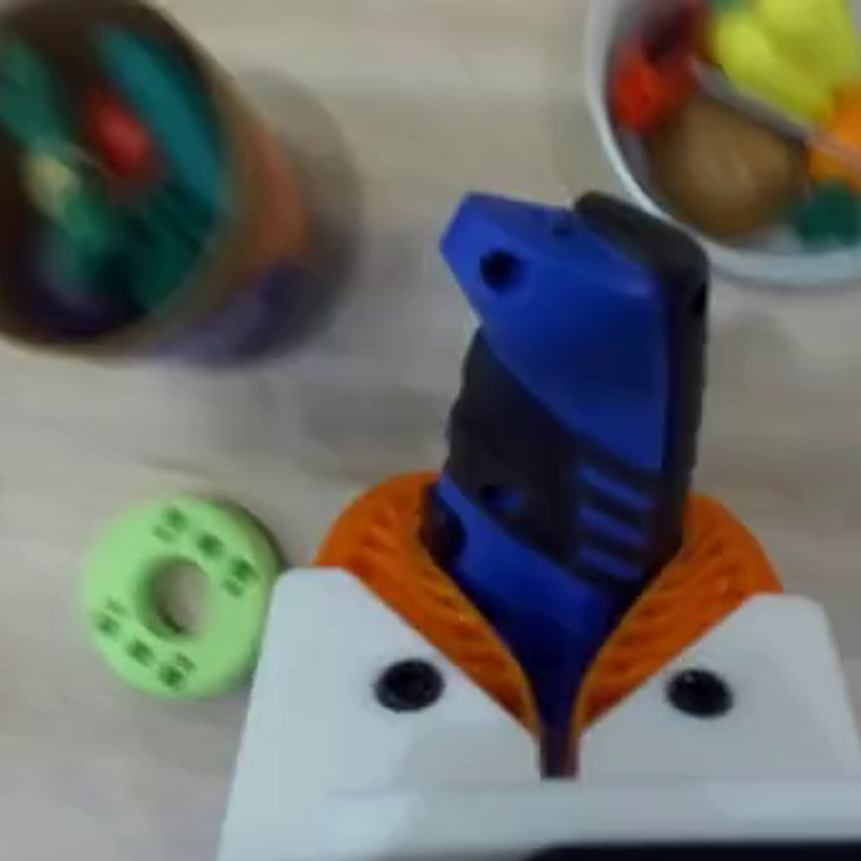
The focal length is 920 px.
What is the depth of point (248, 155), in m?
0.34
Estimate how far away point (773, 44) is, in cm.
35.8
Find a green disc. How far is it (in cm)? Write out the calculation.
Pixel: (180, 531)
Opposite edges: (151, 694), (199, 497)
Span in pixels = sqrt((199 - 151)^2 + (694 - 497)^2) = 203 px
Actual span: about 9.0 cm
Depth = focal length * actual span / span in pixels = 920 * 9.0 / 203 = 40.8 cm
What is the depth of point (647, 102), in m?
0.35
